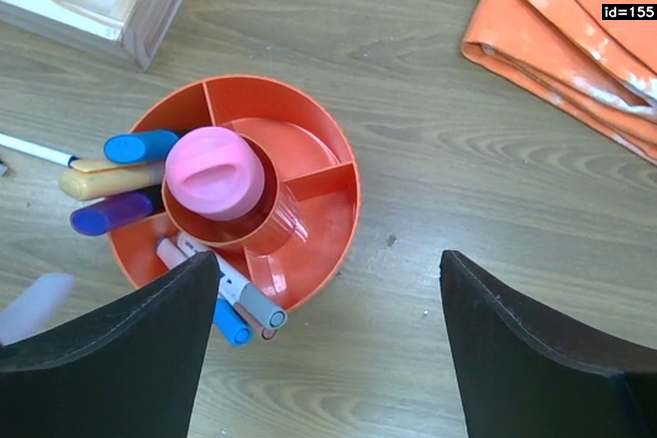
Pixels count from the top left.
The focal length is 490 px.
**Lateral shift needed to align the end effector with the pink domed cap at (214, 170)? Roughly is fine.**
5 centimetres to the left

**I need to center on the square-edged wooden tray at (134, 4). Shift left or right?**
Left

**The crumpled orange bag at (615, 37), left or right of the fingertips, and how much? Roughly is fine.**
21 centimetres to the right

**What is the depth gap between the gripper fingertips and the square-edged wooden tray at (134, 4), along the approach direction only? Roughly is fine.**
25 centimetres

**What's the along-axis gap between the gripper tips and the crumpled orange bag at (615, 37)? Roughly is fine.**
24 centimetres

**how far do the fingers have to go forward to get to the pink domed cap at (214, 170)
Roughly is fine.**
7 centimetres

